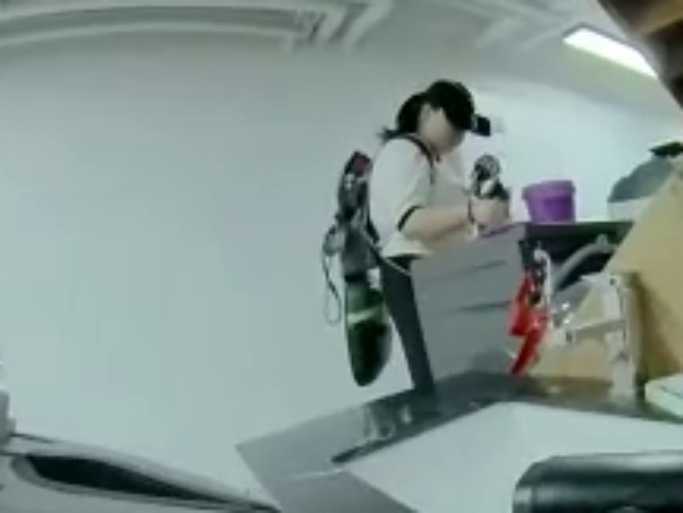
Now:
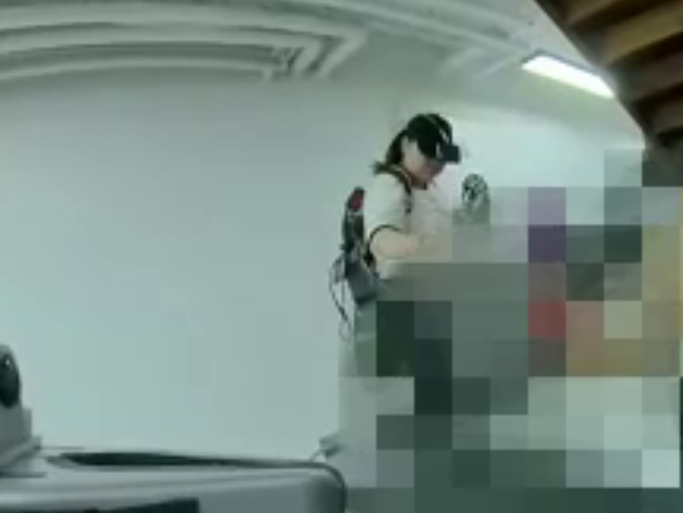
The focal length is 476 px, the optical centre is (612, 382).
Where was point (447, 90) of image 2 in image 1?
[485, 63]
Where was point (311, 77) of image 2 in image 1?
[336, 45]
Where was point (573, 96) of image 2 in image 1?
[619, 75]
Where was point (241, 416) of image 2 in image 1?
[242, 390]
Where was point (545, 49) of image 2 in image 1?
[586, 21]
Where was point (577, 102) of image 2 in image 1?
[623, 82]
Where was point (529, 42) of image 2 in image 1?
[570, 14]
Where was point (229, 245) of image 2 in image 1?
[240, 215]
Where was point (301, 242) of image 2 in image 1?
[316, 214]
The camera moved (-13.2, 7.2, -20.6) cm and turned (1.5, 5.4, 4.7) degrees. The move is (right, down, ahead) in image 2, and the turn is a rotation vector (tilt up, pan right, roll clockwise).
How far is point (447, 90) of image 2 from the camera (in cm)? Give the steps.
Same point in image 1: (485, 63)
Lens distortion: too large to triangulate
Depth by eye ≈ 296.3 cm
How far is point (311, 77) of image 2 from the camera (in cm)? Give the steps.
Same point in image 1: (336, 45)
Lens distortion: too large to triangulate
Depth by eye ≈ 220.4 cm
